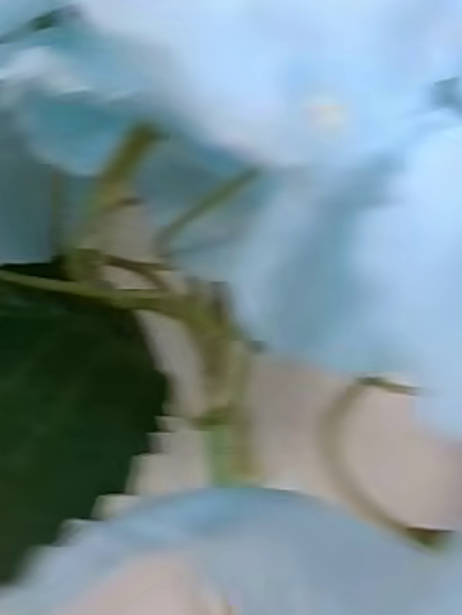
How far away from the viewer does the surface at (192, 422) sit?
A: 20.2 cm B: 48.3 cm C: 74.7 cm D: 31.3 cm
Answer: A: 20.2 cm
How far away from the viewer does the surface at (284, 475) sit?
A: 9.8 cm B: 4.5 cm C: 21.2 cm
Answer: C: 21.2 cm
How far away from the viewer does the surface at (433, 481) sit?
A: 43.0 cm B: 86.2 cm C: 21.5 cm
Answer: C: 21.5 cm
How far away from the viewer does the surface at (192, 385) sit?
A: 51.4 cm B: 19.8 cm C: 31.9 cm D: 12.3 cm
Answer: B: 19.8 cm
